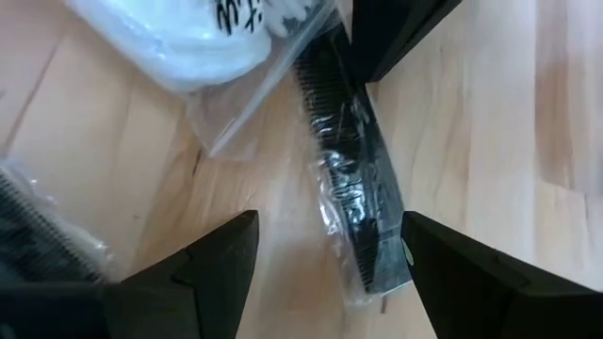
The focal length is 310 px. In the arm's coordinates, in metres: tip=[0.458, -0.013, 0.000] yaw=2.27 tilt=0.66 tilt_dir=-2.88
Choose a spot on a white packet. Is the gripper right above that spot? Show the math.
White packet: at (209, 34)
Going straight down, the gripper lands at: (319, 224)
Error right in the picture ≈ -0.046 m
Error up in the picture ≈ 0.057 m
Picture right, in the arm's axes = (cos(yaw), sin(yaw)) = (cos(2.27), sin(2.27)) = (-0.644, 0.765)
Picture up, in the arm's axes = (-sin(yaw), cos(yaw)) = (-0.765, -0.644)
Move = error right × picture right + error up × picture up = -0.046 × (-0.644, 0.765) + 0.057 × (-0.765, -0.644) = (-0.014, -0.072) m
New position = tip + move = (0.458, -0.013) + (-0.014, -0.072) = (0.444, -0.085) m
Length of the move = √((-0.014)² + (-0.072)²) = 0.073 m
Lined up (within 0.02 m)? 0.073 ≥ 0.02, so no
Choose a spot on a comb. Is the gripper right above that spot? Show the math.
Comb: at (350, 209)
Going straight down, the gripper lands at: (319, 224)
Error right in the picture ≈ 0.014 m
Error up in the picture ≈ 0.005 m
Picture right, in the arm's axes = (cos(yaw), sin(yaw)) = (cos(2.27), sin(2.27)) = (-0.644, 0.765)
Picture up, in the arm's axes = (-sin(yaw), cos(yaw)) = (-0.765, -0.644)
Move = error right × picture right + error up × picture up = 0.014 × (-0.644, 0.765) + 0.005 × (-0.765, -0.644) = (-0.013, 0.007) m
New position = tip + move = (0.458, -0.013) + (-0.013, 0.007) = (0.445, -0.006) m
Length of the move = √((-0.013)² + 0.007²) = 0.015 m
Lined up (within 0.02 m)? 0.015 < 0.02, so yes
